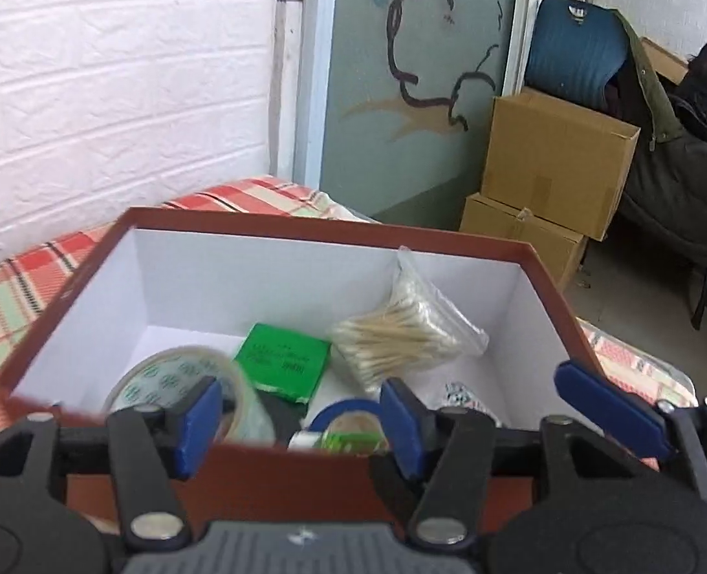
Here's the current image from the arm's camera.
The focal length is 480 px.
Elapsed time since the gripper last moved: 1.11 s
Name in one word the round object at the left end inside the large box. tape
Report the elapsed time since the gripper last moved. 1.11 s
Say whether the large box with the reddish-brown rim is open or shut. open
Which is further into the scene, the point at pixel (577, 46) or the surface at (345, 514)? point at pixel (577, 46)
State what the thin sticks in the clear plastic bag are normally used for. cleaning or applying, as cotton swabs
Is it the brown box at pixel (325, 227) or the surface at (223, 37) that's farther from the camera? surface at (223, 37)
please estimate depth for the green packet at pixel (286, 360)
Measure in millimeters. 314
